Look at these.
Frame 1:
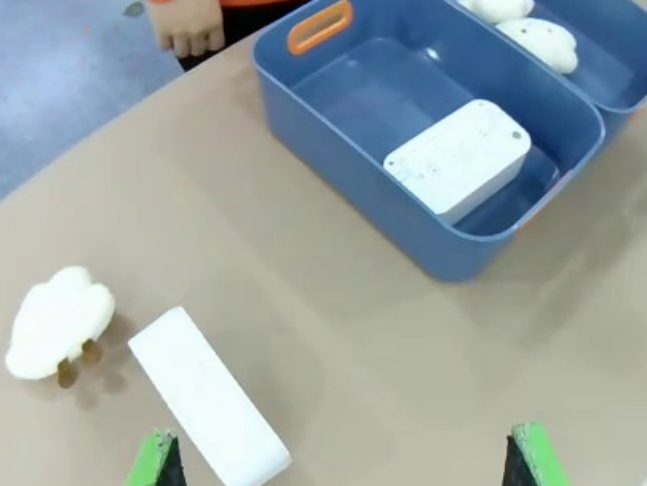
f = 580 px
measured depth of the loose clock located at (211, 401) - 14.5 inches
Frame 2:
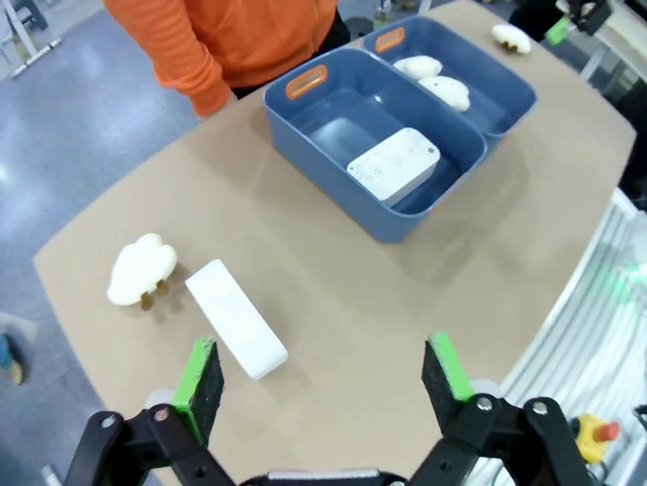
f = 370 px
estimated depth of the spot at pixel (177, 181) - 20.3 inches
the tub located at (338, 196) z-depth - 19.1 inches
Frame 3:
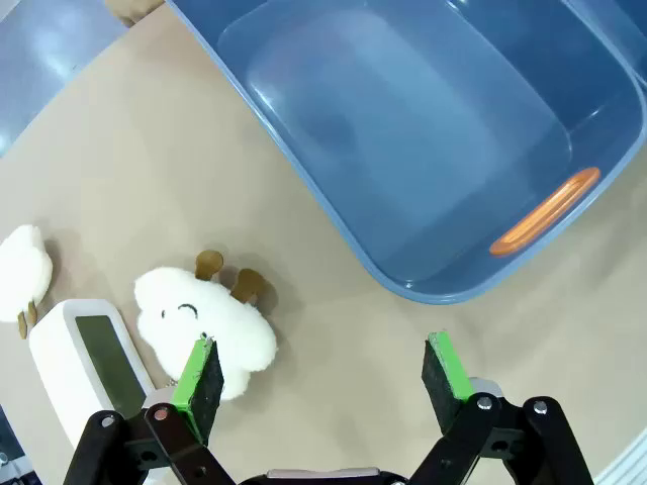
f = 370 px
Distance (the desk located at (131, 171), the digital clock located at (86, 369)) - 6.4 inches
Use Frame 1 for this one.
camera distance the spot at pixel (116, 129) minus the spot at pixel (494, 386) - 4.4 inches
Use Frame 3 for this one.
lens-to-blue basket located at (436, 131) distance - 9.4 inches
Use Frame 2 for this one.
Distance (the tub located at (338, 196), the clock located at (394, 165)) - 3.4 inches
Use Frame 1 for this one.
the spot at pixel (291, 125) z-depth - 19.7 inches
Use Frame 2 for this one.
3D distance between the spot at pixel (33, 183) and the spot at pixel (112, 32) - 52.2 inches
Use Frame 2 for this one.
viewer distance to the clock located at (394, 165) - 18.7 inches
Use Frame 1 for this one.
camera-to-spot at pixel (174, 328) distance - 15.4 inches
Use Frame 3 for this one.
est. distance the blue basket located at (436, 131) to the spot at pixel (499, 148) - 1.9 inches
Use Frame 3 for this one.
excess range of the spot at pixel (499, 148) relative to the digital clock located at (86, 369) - 1.8 inches
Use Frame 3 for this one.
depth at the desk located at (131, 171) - 10.7 inches
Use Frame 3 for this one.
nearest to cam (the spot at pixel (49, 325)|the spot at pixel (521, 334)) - The spot at pixel (49, 325)
